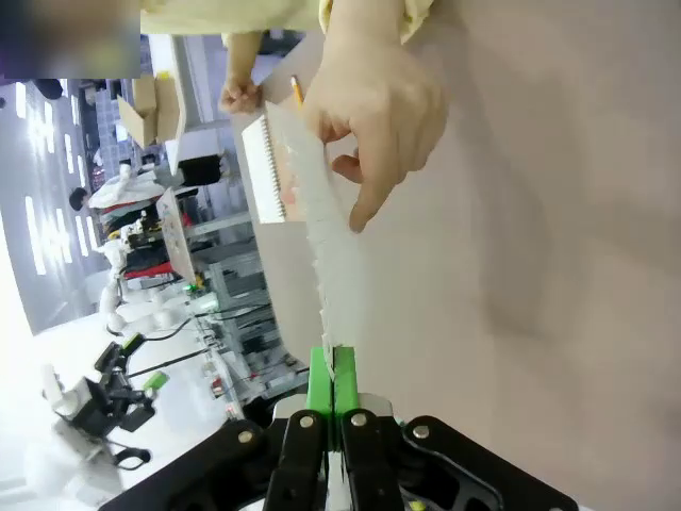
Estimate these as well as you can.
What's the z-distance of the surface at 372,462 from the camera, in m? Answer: 0.081
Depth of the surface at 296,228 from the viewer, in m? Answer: 0.699
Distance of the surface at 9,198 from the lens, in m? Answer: 3.257
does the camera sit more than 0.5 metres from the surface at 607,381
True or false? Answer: false
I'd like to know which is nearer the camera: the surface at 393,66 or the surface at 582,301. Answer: surface at 393,66
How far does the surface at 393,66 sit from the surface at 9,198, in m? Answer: 4.971
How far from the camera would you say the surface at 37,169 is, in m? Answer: 3.601
